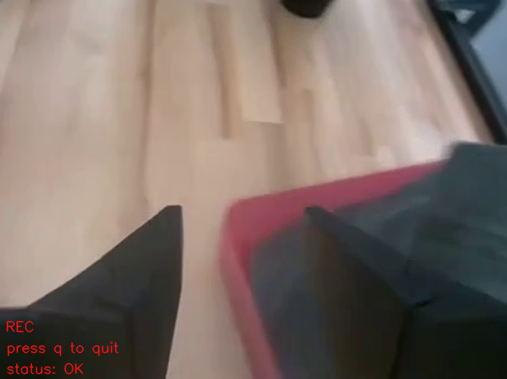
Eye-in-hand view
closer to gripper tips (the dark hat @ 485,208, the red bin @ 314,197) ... The dark hat
